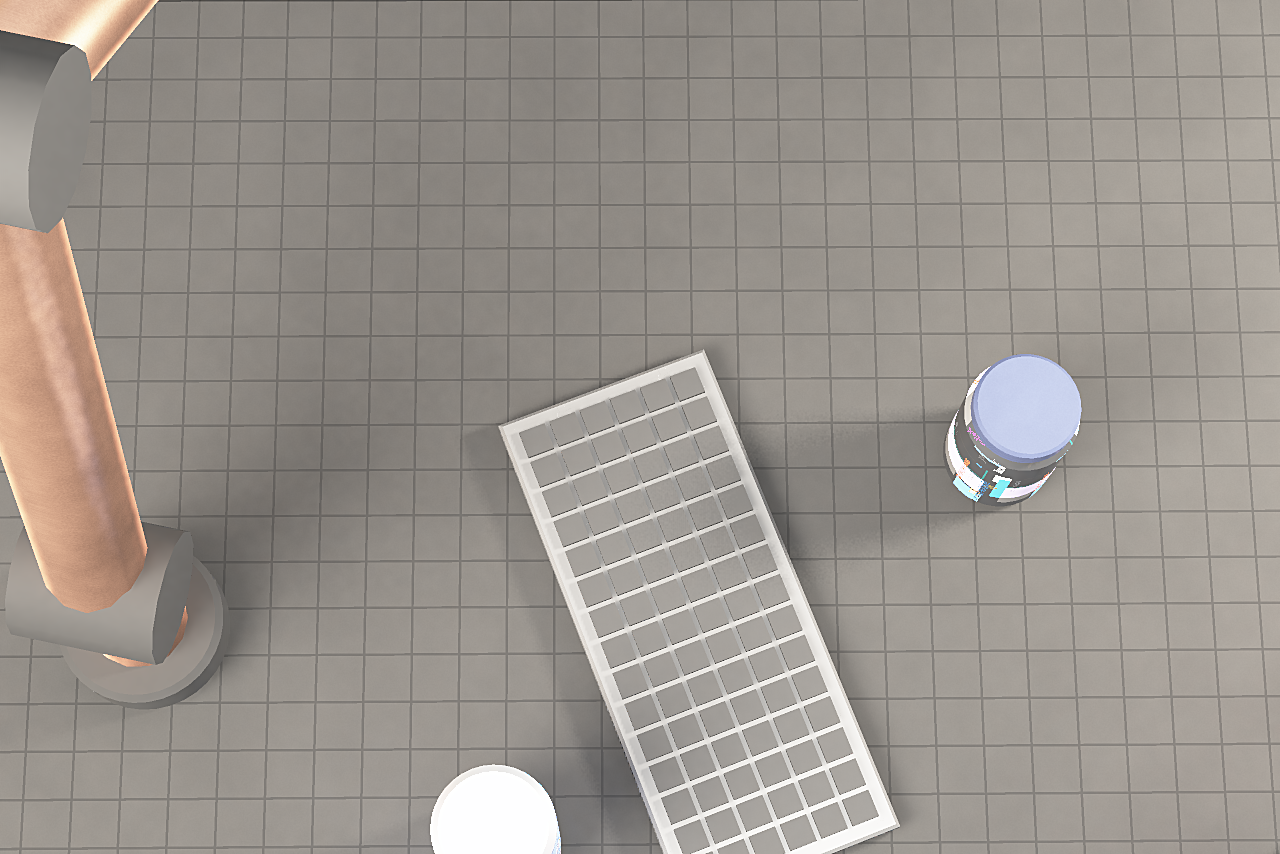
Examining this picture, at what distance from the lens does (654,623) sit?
1.43m

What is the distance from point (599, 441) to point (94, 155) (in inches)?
14.12

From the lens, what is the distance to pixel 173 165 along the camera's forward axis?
150.9 cm

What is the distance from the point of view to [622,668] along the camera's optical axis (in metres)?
1.42

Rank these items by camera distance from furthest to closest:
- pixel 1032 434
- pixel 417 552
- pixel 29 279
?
pixel 417 552 > pixel 1032 434 > pixel 29 279

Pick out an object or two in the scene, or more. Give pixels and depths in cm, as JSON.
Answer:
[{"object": "keyboard", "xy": [696, 620], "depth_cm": 142.9}]

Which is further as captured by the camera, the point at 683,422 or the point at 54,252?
the point at 683,422

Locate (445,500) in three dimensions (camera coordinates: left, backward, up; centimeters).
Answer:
(11.4, -145.9, -4.3)

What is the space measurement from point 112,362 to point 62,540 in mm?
303

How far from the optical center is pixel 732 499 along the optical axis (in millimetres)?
1444

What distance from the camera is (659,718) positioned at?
55.56 inches

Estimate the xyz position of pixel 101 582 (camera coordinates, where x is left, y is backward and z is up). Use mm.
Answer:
(269, -1238, -78)

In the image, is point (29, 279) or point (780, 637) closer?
point (29, 279)

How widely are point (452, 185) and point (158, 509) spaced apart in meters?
0.26

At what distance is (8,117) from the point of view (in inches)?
35.41

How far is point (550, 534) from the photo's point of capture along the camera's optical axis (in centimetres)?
144.0

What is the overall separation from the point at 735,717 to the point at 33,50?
649mm

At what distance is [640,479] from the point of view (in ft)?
4.75
